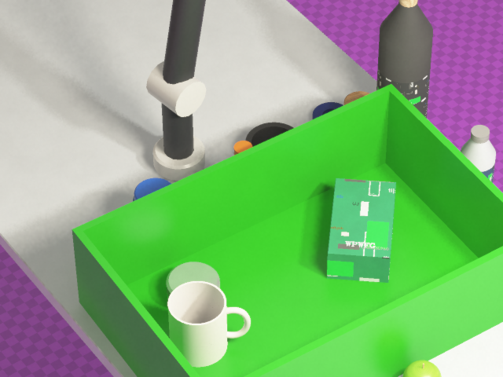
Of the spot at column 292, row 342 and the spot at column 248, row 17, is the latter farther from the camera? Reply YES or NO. YES
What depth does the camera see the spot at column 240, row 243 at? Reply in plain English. It's roughly 337 centimeters from the lens.
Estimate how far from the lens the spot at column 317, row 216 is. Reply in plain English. Somewhere near 341 centimeters.
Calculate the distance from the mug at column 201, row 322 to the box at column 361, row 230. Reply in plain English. Estimated: 30 centimeters.
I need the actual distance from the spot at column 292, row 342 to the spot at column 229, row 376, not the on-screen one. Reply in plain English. Just about 12 centimeters.
